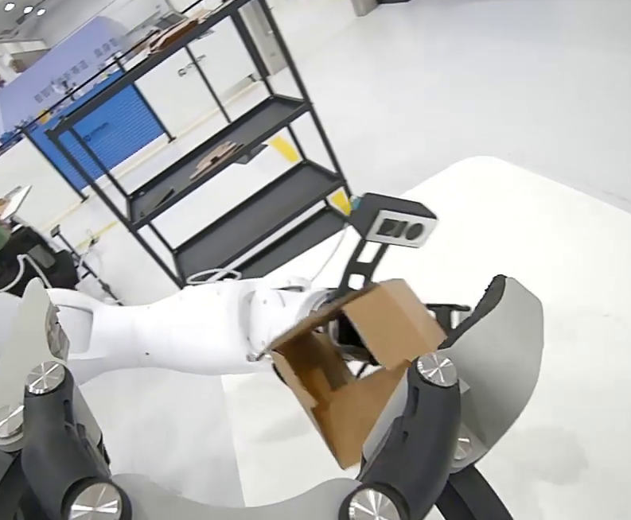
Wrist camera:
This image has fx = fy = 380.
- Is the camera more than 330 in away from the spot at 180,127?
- no
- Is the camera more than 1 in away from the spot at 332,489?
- yes
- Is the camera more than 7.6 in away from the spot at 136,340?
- yes
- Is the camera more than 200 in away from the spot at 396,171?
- no
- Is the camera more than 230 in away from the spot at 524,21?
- no
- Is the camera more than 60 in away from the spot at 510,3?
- yes
